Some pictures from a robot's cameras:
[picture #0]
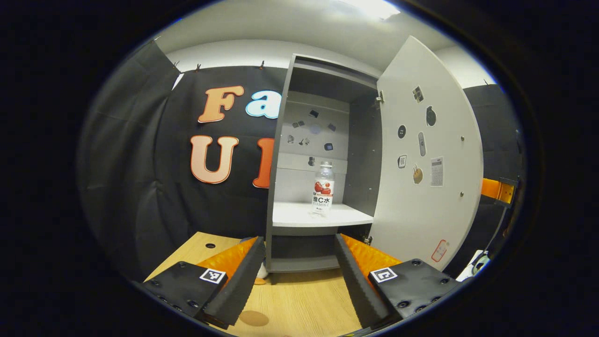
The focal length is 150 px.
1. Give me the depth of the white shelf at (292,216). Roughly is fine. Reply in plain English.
It's 44 cm away.
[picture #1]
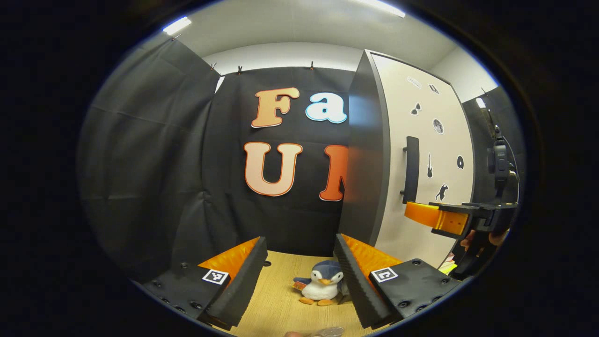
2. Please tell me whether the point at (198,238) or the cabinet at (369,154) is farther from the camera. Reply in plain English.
The point at (198,238) is the farther one.
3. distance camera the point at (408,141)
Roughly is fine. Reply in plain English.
About 21 cm.
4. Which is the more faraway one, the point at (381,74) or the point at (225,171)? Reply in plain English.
The point at (225,171), it's more distant.
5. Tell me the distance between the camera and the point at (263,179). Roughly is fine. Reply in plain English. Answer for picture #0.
Roughly 79 cm.
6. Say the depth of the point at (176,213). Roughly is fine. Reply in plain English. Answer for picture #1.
Approximately 54 cm.
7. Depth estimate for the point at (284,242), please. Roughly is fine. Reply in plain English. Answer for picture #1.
The depth is 72 cm.
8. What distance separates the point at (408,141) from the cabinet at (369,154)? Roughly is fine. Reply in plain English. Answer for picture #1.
approx 14 cm
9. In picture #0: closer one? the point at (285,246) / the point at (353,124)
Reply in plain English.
That's the point at (285,246).
